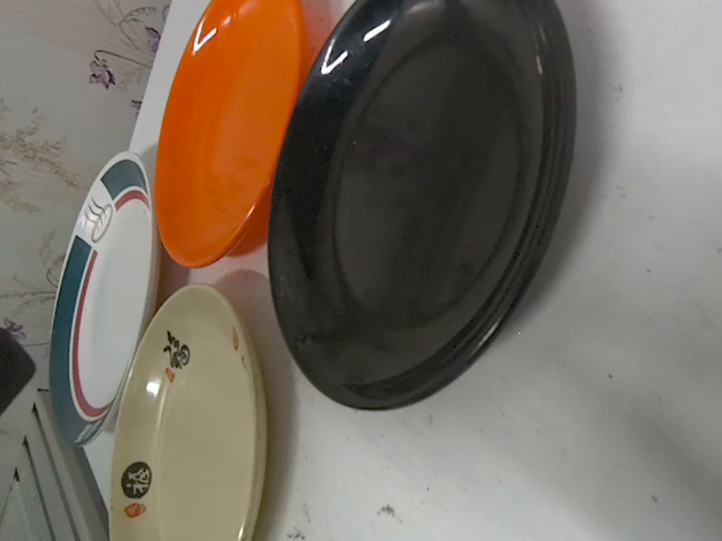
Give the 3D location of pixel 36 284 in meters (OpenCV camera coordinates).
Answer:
(-0.262, 0.012, 0.555)

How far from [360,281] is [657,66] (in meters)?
0.124

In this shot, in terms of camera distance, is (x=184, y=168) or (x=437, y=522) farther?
(x=184, y=168)

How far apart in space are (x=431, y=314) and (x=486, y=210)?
1.42 inches

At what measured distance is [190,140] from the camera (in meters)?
0.356

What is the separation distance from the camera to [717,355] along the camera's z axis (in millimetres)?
115

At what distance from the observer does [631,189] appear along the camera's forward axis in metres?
0.139

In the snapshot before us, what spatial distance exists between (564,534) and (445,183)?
11.1cm

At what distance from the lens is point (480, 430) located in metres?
0.170

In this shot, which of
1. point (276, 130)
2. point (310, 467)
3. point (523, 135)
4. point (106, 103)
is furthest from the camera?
point (106, 103)

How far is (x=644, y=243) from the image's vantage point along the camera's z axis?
134 millimetres

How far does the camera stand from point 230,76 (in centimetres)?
33.5

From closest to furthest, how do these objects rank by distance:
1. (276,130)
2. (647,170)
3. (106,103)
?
(647,170), (276,130), (106,103)

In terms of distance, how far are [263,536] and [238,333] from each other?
0.085 m

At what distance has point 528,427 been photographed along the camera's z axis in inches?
6.12

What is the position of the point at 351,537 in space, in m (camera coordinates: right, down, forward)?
(-0.001, 0.090, 0.210)

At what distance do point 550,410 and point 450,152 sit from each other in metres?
0.090

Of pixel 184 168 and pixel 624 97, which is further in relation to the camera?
pixel 184 168

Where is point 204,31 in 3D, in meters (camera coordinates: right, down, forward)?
(-0.083, -0.126, 0.352)

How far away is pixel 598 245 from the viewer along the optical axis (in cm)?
14.5

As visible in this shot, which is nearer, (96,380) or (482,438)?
(482,438)

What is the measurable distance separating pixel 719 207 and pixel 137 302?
369mm

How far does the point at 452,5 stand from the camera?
0.193m
